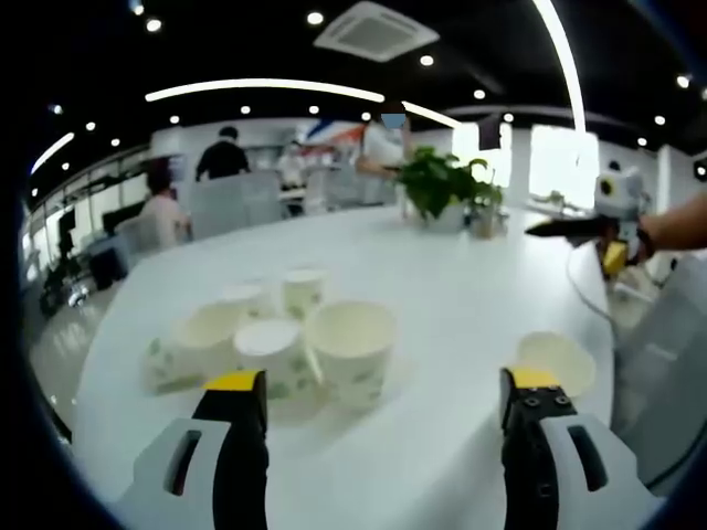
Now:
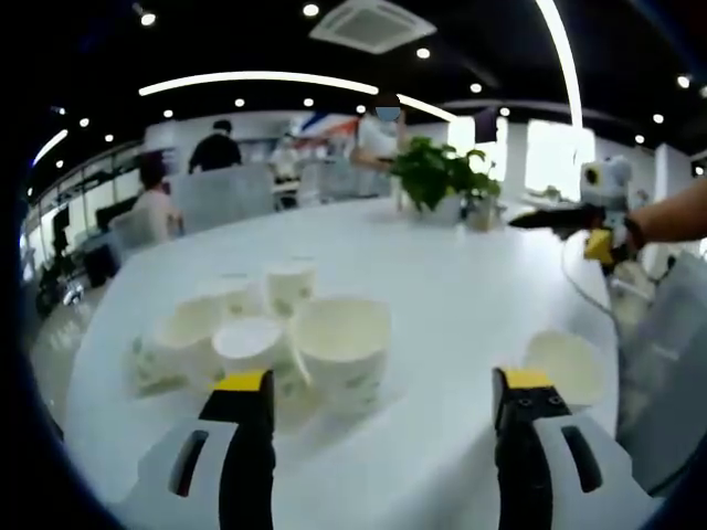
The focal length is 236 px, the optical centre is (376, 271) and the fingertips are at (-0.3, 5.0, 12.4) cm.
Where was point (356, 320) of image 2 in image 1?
[364, 323]
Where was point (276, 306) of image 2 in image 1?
[291, 310]
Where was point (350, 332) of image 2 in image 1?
[359, 333]
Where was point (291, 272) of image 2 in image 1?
[303, 279]
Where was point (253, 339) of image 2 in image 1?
[272, 339]
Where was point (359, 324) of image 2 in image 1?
[367, 326]
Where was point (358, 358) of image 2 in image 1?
[365, 356]
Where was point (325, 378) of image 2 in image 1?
[335, 374]
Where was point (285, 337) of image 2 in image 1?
[300, 337]
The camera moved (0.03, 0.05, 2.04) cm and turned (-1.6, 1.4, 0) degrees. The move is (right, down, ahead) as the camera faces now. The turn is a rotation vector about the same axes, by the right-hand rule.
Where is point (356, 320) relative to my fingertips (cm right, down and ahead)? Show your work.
In image 1: (364, 323)
Lens distortion: small
Without the rotation = (364, 323) rotated by (1.6, -1.4, 0) degrees = (358, 316)
Shift in y = 316 - 320 = -4 px, too small to triangulate
Estimated depth ≈ 16.4 cm
Right of the camera = (x - centre x) · depth / focal length = (356 - 376) · 16.4 / 236 = -1.4 cm
Down from the camera = (y - centre y) · depth / focal length = (320 - 271) · 16.4 / 236 = 3.4 cm
From the fingertips = (right, down, depth) - fingertips = (-1.4, 3.4, 16.4) - (-0.3, 5.0, 12.4) = (-1.1, -1.6, 4.0) cm
Between the fingers? no
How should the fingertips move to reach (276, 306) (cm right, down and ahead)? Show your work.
In image 1: (291, 310)
Lens distortion: small
Without the rotation = (291, 310) rotated by (1.6, -1.4, 0) degrees = (285, 304)
Shift in x = 285 - 276 = 9 px, too small to triangulate
Estimated depth ≈ 22.7 cm
Right of the camera ≈ -10.3 cm
Down from the camera ≈ 3.6 cm
From the fingertips = (right, down, depth) - fingertips = (-10.3, 3.6, 22.7) - (-0.3, 5.0, 12.4) = (-10.0, -1.4, 10.3) cm
Between the fingers? no
